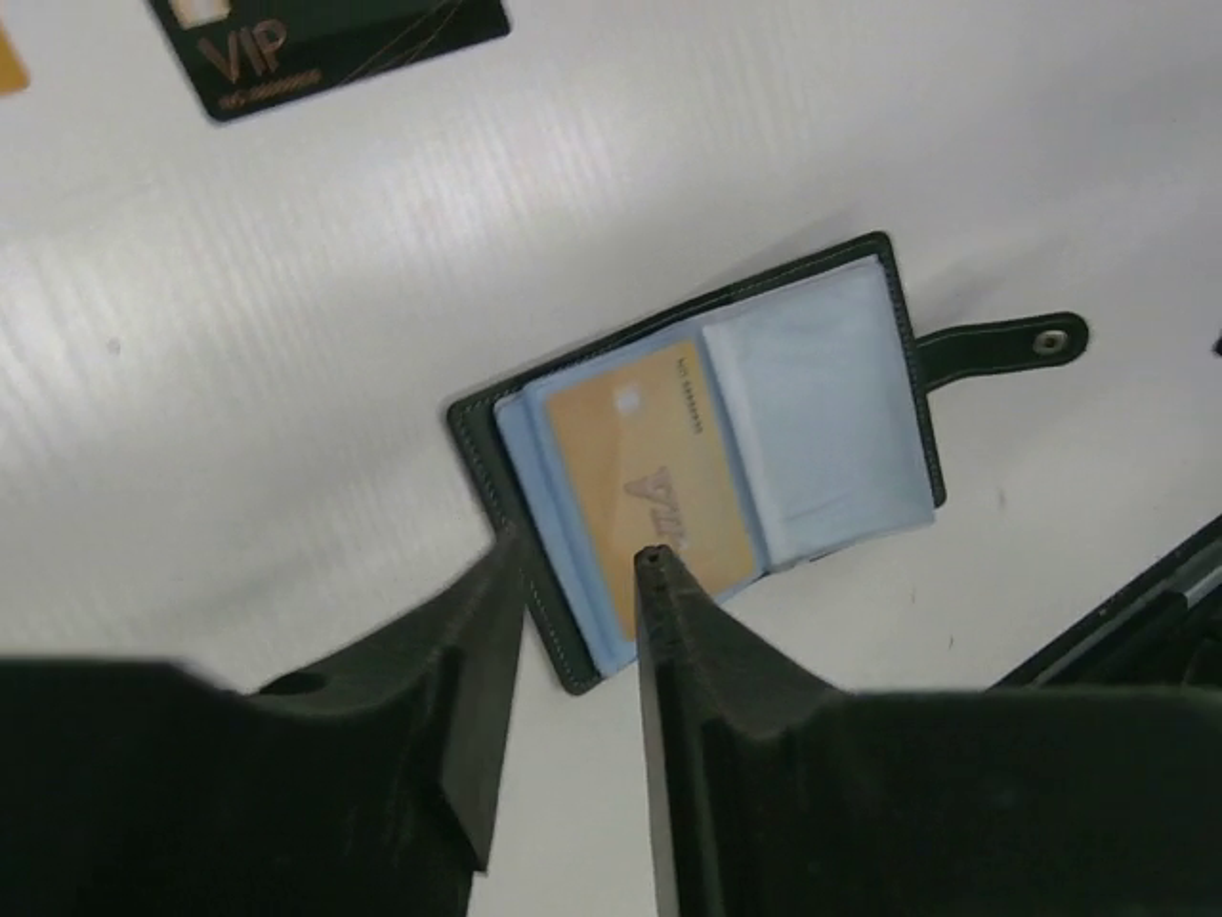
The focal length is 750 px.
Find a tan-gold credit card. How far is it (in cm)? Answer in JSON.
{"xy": [638, 430], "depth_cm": 23.4}
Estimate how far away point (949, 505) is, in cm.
31.6
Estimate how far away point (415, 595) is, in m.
0.220
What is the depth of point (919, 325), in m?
0.293
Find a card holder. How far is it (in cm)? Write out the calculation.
Pixel: (812, 371)
Edge pixels: (727, 288), (842, 544)
Size in the image = √((842 − 727)² + (544 − 288)²) = 281 px
Actual size ≈ 10.2 cm
Depth = focal length × actual size ÷ size in the image = 750 × 10.2 ÷ 281 = 27.2 cm
